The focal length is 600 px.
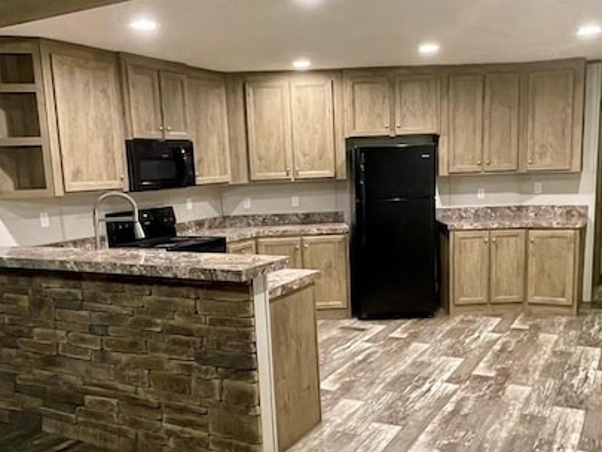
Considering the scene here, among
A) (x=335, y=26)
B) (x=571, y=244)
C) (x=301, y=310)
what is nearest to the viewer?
(x=301, y=310)

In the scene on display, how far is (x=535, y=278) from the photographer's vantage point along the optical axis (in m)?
5.52

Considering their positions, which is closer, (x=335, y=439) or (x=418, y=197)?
(x=335, y=439)

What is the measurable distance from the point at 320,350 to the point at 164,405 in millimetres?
1985

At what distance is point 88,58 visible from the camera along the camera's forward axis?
14.5ft

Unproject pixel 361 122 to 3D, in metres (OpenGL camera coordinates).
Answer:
(0.60, 0.99, -5.89)

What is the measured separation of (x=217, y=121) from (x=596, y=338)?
386cm

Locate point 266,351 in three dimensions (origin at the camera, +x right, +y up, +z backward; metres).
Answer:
(-0.16, -0.59, -2.77)

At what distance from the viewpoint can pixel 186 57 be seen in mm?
5006

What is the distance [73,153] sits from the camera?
14.1 feet

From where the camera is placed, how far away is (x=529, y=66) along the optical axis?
5.58 m

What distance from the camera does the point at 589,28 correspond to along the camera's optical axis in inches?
165

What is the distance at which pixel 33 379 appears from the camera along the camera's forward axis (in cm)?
352

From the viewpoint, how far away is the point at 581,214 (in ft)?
18.8

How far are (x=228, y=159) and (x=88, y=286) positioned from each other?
2897 millimetres

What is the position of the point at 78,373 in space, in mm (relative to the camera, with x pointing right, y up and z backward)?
(-1233, -823, -3322)

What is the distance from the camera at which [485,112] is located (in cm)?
572

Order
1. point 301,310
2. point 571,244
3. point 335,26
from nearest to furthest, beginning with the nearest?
point 301,310
point 335,26
point 571,244

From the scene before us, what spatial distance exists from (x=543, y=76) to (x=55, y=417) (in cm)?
488

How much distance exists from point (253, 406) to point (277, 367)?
13.0 inches

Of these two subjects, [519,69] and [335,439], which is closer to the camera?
[335,439]

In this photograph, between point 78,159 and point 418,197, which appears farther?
point 418,197

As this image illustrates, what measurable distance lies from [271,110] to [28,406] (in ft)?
11.5
